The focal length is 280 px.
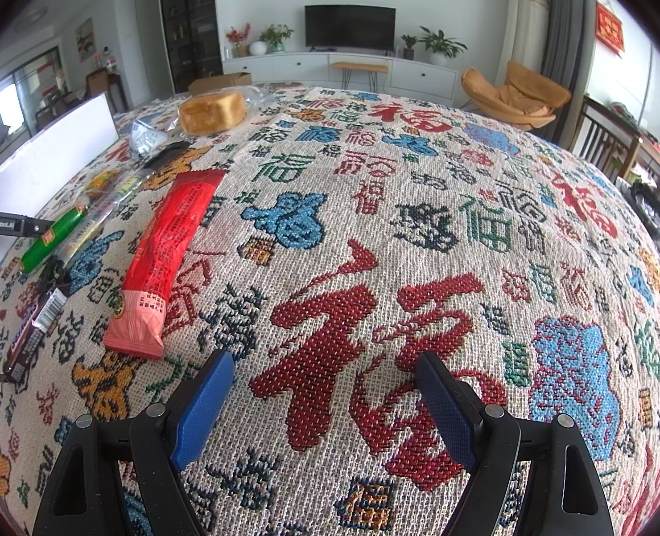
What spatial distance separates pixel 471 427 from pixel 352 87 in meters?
2.737

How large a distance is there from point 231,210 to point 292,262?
0.069m

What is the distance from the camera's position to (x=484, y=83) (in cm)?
137.7

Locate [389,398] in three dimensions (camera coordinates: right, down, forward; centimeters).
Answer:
(2.6, 5.5, 10.6)

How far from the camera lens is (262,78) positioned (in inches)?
89.97

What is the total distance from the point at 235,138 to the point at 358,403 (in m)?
0.290

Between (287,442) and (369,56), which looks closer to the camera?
(287,442)

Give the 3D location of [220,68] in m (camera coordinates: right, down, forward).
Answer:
(-1.168, -2.217, 2.274)

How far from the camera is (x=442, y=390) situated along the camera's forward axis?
0.081 meters

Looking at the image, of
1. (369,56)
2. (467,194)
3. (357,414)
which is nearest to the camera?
(357,414)

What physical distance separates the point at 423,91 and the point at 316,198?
259.8cm

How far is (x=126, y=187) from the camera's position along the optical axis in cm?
19.8

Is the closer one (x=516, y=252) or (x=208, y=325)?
(x=208, y=325)

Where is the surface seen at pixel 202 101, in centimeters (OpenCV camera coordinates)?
(-15.0, -20.2, 26.1)

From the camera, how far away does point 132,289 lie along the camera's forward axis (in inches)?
4.34

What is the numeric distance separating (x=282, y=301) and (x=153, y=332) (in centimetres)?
6.7

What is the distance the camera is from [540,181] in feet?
0.799

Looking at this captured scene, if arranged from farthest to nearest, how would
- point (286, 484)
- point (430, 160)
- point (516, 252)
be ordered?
point (430, 160), point (516, 252), point (286, 484)

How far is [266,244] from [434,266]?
0.102m

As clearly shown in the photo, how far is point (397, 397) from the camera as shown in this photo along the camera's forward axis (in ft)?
0.348

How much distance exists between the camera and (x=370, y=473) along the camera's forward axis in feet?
0.275

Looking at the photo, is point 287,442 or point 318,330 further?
point 318,330

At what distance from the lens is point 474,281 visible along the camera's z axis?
147mm
